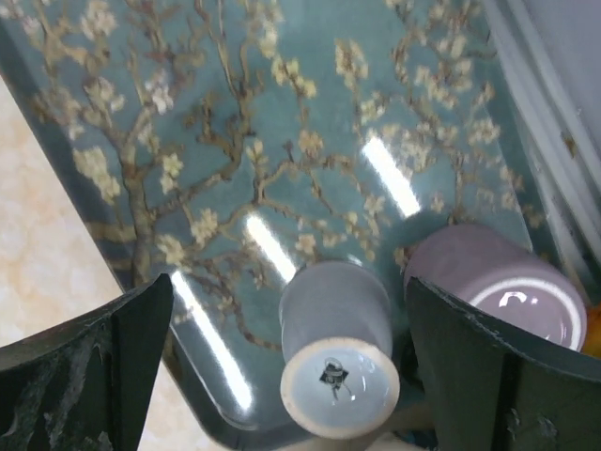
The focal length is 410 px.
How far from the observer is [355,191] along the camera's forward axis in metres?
0.296

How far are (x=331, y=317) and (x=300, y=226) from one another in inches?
3.34

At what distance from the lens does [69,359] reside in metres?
0.080

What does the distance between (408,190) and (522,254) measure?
3.53 inches

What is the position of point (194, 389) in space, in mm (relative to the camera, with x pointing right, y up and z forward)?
(-88, -136, 334)

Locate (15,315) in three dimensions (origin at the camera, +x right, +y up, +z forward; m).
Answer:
(-0.241, -0.076, 0.339)

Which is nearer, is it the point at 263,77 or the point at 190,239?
the point at 263,77

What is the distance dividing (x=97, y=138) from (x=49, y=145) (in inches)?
1.46

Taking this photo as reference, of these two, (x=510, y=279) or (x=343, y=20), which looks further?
(x=343, y=20)

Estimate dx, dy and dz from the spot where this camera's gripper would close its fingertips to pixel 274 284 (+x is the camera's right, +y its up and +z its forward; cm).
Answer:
(-1.6, -2.4, 16.6)

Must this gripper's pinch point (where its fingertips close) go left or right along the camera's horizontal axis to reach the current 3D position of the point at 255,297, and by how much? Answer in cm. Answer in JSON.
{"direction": "left", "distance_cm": 3.1}

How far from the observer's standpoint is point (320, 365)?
0.227m

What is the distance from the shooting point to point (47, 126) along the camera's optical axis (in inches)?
11.66

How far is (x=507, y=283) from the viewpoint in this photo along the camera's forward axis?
21.8 cm

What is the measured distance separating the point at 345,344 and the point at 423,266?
9.0cm

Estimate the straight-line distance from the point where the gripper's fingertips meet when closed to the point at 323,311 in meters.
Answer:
0.105

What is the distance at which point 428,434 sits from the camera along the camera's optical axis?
33.2 cm

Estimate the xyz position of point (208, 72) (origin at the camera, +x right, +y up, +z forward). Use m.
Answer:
(-0.064, 0.106, 0.282)

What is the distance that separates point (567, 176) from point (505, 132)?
0.196 feet

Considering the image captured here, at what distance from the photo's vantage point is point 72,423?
0.081m

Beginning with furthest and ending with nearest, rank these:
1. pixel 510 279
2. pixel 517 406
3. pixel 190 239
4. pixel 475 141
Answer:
pixel 190 239 → pixel 475 141 → pixel 510 279 → pixel 517 406

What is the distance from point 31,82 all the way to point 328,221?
0.237 meters

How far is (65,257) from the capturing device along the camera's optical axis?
325mm

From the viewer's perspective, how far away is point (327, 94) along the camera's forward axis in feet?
0.923

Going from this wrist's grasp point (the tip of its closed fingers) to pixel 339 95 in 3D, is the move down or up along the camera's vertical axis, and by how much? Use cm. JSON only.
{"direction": "up", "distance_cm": 11.1}

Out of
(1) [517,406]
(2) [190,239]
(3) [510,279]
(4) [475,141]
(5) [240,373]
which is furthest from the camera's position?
(5) [240,373]

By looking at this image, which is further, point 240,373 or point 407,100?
point 240,373
